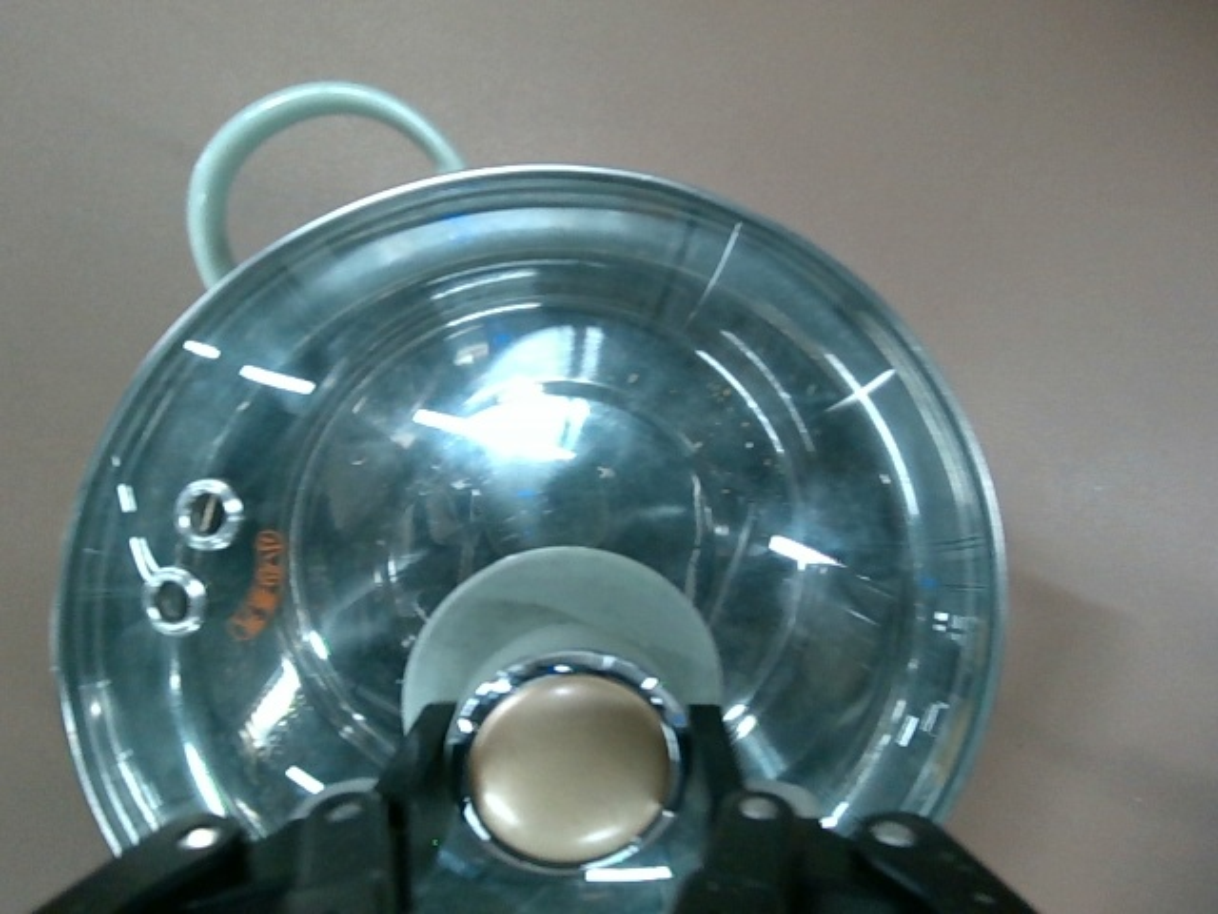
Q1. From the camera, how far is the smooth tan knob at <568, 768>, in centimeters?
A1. 13.5

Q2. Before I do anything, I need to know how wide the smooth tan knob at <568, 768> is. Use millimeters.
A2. 36

